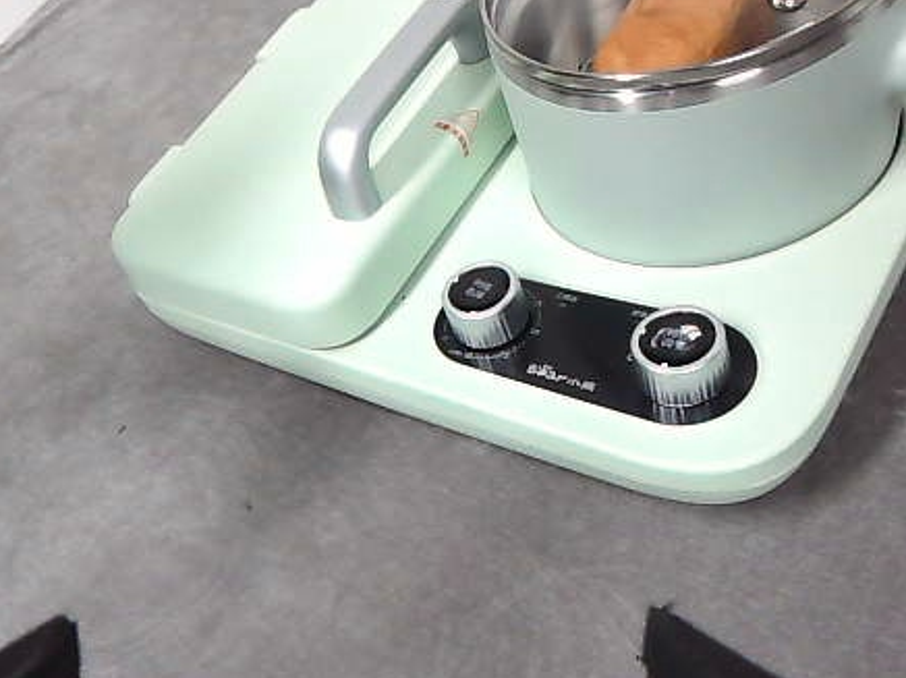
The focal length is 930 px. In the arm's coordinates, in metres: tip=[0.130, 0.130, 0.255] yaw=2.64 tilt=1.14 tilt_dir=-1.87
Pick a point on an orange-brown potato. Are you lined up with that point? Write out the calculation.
Orange-brown potato: pixel (687, 19)
Spot straight below the gripper: below the picture
Offset right in the picture ≈ 0.090 m
Offset up in the picture ≈ 0.280 m
Picture right, in the arm's axes = (cos(yaw), sin(yaw)) = (cos(2.64), sin(2.64)) = (-0.877, 0.481)
Picture up, in the arm's axes = (-sin(yaw), cos(yaw)) = (-0.481, -0.877)
Move = offset right · picture right + offset up · picture up = 0.090 · (-0.877, 0.481) + 0.280 · (-0.481, -0.877) = (-0.214, -0.202) m
New position = tip + move = (0.130, 0.130) + (-0.214, -0.202) = (-0.084, -0.072) m
Distance to move = √((-0.214)² + (-0.202)²) = 0.294 m
Lined up (within 0.02 m)? 0.294 ≥ 0.02, so no
